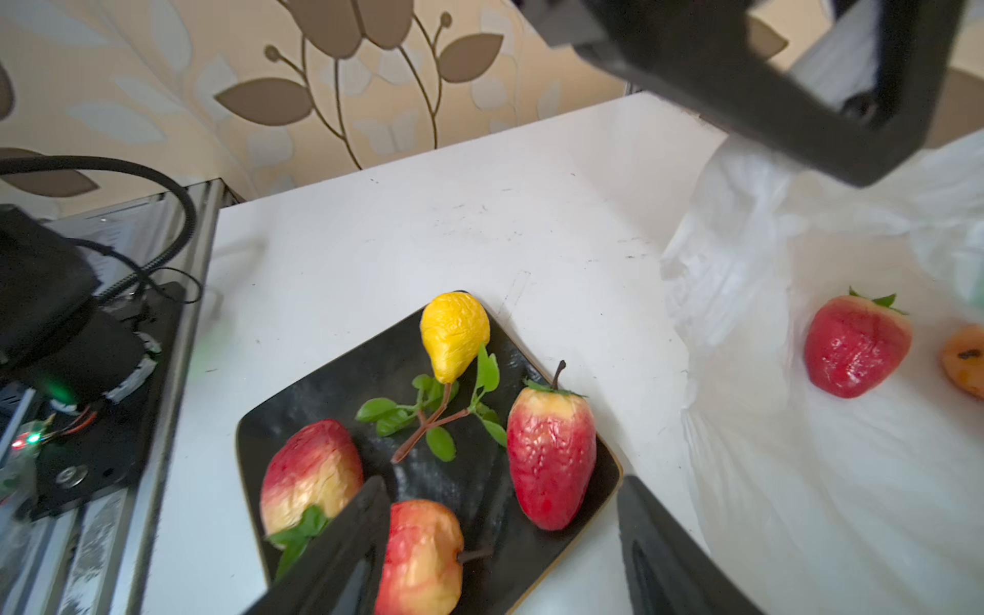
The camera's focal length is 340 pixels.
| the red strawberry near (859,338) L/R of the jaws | right |
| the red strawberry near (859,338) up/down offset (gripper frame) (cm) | 4.6 down |
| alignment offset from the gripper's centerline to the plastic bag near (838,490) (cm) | 22.0 right, 11.7 down |
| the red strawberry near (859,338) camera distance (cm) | 24.4 |
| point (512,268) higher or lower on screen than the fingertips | higher |
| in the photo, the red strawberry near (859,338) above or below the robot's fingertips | above |
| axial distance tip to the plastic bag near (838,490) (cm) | 8.3 |
